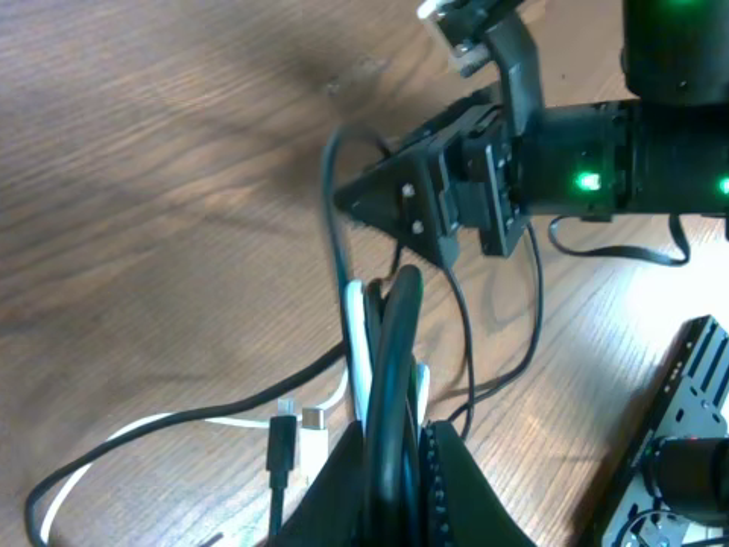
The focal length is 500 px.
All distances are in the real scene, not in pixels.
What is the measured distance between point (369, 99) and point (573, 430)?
35.6 cm

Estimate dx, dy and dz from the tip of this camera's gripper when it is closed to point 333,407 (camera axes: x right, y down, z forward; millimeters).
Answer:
(-28, 63, 264)

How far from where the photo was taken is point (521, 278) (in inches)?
18.10

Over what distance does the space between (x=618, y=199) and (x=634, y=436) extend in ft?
1.055

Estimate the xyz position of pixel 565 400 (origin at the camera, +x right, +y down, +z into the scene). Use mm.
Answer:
(182, 114, 431)

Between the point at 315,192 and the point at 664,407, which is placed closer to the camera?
the point at 315,192

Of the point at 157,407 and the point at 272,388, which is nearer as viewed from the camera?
the point at 157,407

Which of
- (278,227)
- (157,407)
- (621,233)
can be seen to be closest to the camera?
(157,407)

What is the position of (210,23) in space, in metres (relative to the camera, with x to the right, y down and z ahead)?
(-0.131, -0.214, 0.431)

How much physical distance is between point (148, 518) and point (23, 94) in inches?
11.60

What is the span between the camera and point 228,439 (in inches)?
12.92

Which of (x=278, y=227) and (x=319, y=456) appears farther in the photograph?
(x=278, y=227)

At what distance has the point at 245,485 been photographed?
322 millimetres

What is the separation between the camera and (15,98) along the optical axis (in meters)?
0.355

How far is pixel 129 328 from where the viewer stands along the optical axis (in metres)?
0.330

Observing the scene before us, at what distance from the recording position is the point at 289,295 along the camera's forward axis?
0.375 metres

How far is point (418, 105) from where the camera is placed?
1.589 feet

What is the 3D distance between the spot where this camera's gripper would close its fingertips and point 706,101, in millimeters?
175

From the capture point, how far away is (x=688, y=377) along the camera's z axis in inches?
18.20

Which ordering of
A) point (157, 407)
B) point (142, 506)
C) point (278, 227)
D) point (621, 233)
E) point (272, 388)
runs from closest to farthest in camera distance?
point (142, 506) < point (157, 407) < point (272, 388) < point (278, 227) < point (621, 233)

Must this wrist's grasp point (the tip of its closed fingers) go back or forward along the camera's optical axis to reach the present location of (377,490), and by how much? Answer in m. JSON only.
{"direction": "back", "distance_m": 0.024}

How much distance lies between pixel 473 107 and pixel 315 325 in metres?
0.191

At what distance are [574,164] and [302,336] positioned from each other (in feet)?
0.739

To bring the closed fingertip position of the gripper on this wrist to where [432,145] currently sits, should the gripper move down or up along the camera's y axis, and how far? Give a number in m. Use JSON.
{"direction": "up", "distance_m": 0.095}

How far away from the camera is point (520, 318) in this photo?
44.4cm

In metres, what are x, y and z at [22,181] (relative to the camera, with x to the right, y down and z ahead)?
(-0.223, -0.060, 0.338)

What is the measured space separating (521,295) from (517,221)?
214 mm
